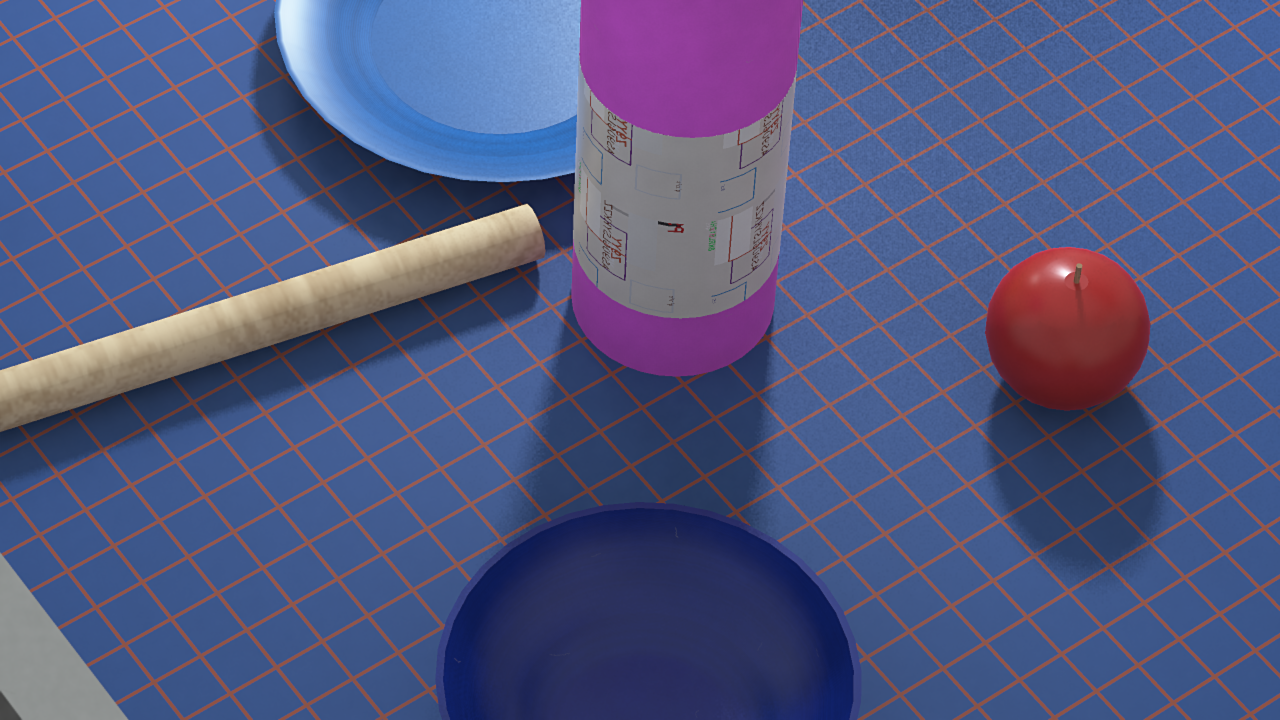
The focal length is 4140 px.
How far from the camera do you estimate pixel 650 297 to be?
1721 mm

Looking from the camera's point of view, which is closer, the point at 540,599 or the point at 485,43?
the point at 540,599

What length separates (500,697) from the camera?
1643 mm

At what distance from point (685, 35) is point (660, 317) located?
175 mm

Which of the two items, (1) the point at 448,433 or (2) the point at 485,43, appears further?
(2) the point at 485,43

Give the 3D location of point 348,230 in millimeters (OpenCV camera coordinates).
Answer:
(-127, -56, 1804)

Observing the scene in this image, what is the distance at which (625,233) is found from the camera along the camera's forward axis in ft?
5.56

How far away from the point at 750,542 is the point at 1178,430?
20.9 centimetres

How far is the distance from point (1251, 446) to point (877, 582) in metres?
0.18

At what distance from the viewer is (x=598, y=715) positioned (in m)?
1.65

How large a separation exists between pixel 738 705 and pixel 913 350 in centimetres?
20.1

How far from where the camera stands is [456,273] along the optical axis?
5.806 feet

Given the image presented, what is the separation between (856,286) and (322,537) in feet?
0.87

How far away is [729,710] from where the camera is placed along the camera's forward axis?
1653 mm

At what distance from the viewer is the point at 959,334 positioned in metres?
1.78

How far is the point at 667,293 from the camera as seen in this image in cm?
171.6

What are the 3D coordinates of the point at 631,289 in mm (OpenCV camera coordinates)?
(-4, -29, 1721)

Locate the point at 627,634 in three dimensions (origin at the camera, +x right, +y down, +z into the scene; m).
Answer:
(-0.005, 0.111, 1.673)

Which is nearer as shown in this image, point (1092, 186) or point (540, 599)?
point (540, 599)

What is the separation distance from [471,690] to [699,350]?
0.656 ft

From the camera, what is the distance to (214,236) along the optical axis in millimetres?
1799
